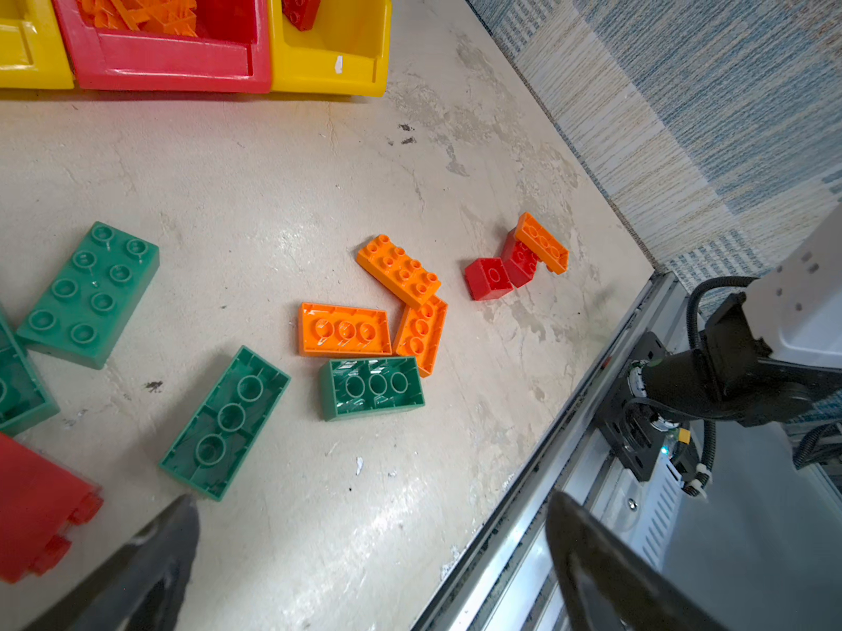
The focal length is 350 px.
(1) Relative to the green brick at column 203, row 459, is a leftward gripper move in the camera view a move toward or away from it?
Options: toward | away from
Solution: toward
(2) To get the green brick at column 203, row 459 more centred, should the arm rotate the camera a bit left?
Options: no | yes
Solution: yes
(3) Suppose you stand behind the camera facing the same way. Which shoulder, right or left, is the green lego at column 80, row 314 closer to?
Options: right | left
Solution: left
